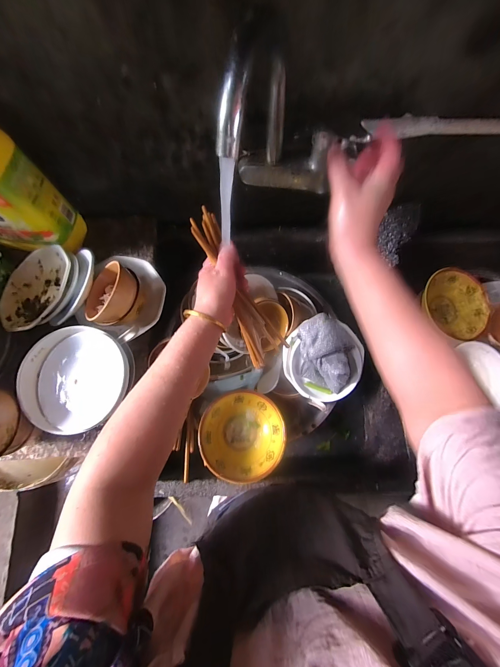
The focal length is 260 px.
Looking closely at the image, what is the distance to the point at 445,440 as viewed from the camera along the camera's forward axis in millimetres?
252

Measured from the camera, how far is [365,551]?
0.233 m

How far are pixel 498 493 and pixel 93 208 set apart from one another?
756 millimetres

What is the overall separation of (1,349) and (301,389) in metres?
0.600

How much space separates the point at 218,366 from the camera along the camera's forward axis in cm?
56.4

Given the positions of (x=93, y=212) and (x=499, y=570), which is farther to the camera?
(x=93, y=212)

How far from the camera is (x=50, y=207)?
1.540 ft

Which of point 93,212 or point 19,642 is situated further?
point 93,212

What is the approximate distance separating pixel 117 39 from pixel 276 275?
46.4cm

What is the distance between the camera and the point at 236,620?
0.673ft

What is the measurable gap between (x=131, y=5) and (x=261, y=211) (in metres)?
0.343

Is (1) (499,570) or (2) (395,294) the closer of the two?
(1) (499,570)

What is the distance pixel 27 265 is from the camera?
0.545m

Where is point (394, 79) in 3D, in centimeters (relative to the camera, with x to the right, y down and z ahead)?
(20.8, -36.5, 37.6)

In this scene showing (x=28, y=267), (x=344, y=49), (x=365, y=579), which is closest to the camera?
(x=365, y=579)

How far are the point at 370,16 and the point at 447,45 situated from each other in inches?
4.67

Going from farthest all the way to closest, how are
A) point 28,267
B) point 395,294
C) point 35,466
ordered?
point 35,466, point 28,267, point 395,294

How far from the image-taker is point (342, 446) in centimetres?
67.1

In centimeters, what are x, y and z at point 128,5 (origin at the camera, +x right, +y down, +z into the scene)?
(-14.9, -39.9, 31.9)

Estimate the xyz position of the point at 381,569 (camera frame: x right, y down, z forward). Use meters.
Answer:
(0.106, 0.189, 0.210)

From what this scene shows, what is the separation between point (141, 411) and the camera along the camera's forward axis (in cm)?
26.9

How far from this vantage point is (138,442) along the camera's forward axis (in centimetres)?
25.9

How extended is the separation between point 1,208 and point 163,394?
1.397ft
